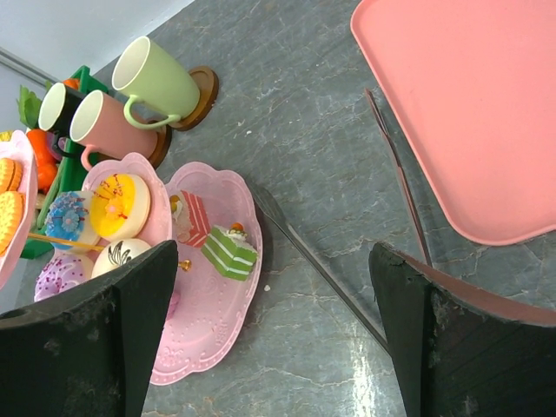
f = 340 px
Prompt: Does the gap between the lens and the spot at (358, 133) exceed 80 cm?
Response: no

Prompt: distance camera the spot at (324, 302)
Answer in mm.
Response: 312 mm

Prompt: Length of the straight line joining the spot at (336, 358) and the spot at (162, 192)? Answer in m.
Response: 0.211 m

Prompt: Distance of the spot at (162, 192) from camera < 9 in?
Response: no

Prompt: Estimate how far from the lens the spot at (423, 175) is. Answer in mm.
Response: 296 mm

